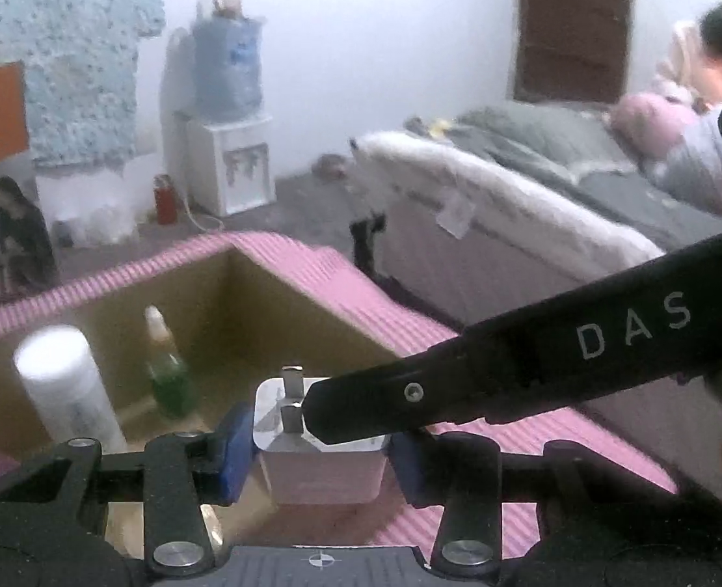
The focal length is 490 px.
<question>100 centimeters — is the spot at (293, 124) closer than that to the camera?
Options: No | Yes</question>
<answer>No</answer>
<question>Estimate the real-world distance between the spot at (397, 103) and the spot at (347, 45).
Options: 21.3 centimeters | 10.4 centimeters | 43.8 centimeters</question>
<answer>43.8 centimeters</answer>
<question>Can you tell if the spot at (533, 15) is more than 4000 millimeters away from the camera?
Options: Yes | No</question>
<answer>No</answer>
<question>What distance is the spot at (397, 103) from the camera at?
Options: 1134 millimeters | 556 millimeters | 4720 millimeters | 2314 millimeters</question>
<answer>2314 millimeters</answer>
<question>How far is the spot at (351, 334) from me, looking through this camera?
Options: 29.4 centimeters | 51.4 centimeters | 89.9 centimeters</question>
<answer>29.4 centimeters</answer>
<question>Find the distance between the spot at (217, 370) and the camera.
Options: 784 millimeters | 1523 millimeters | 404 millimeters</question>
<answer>404 millimeters</answer>
